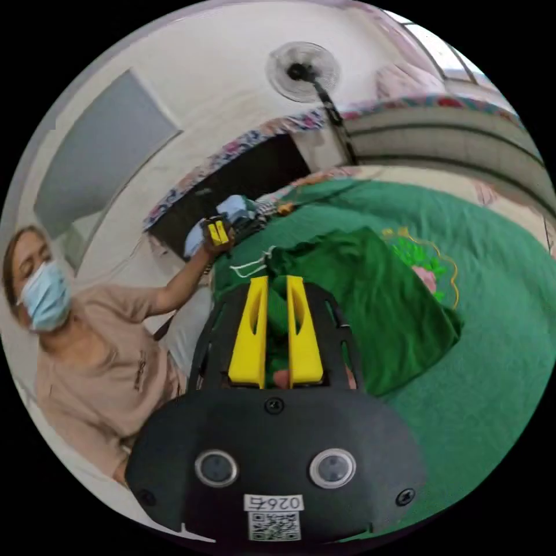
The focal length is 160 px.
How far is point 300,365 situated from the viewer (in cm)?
6.3

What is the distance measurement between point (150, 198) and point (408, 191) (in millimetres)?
1753

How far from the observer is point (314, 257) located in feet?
1.345

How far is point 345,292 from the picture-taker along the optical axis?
0.305 m

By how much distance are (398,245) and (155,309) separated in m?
0.816

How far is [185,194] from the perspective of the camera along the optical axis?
1.041 meters

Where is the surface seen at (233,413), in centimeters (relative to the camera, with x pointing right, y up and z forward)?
(-1.5, -4.3, 4.1)

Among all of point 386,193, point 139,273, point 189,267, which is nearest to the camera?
point 386,193

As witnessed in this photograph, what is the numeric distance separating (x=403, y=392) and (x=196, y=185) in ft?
4.878

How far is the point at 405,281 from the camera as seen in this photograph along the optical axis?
9.63 inches

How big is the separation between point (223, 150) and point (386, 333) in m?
1.431

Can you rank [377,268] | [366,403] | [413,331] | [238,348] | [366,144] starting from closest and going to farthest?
[366,403] → [238,348] → [413,331] → [377,268] → [366,144]

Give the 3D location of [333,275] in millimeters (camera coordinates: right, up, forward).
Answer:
(118, 11, 345)

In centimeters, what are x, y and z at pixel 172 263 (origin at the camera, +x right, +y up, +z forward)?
(-107.1, 17.3, 142.2)

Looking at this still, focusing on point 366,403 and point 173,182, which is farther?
point 173,182

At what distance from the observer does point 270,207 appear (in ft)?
2.731

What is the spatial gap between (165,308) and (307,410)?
71.5 centimetres

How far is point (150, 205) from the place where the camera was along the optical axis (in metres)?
1.086

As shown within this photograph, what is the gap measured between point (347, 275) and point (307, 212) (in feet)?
1.462

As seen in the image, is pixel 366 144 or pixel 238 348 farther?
pixel 366 144

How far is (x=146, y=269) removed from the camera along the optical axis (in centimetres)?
135.3

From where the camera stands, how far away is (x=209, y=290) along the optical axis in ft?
2.127

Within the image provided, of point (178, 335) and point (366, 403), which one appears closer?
point (366, 403)
